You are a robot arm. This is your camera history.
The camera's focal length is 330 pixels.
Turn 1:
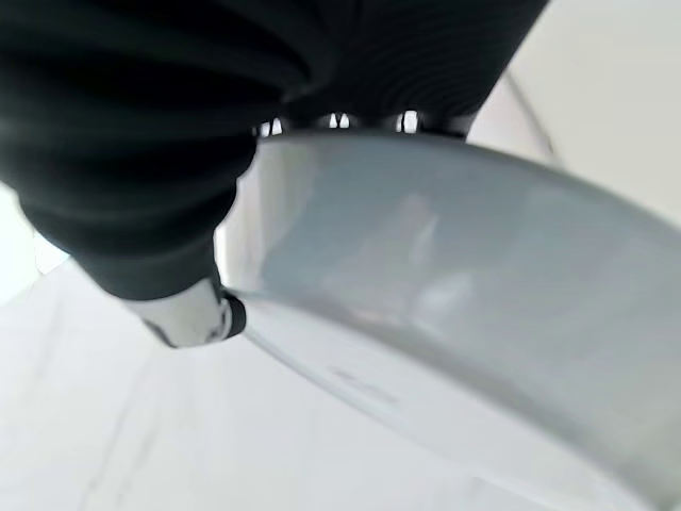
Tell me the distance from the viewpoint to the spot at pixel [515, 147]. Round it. ~22 inches.
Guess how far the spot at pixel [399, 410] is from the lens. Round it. ~6 inches.
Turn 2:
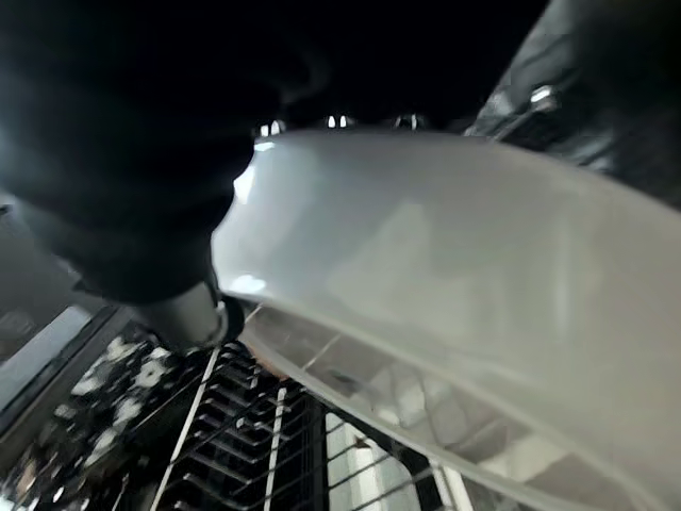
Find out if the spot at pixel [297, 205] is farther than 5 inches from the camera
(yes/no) No.
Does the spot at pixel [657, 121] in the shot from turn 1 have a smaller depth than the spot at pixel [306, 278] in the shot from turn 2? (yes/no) No.
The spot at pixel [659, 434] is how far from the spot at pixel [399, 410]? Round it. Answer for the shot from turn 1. ~4 inches.
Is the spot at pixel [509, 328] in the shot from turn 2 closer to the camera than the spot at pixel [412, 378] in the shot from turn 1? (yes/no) Yes.
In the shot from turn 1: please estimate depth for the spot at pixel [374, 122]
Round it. ~3 inches.
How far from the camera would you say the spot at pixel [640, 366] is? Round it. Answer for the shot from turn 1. ~3 inches.
